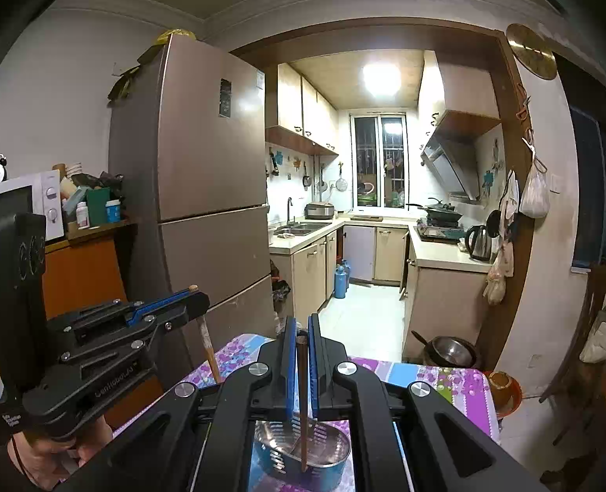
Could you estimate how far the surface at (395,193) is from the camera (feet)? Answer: It's 10.2 feet away.
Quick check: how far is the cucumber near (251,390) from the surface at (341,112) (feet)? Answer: There isn't a cucumber in this view.
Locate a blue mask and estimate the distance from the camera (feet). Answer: This photo doesn't show any blue mask.
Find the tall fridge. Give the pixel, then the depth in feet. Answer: (208,195), 2.6 feet
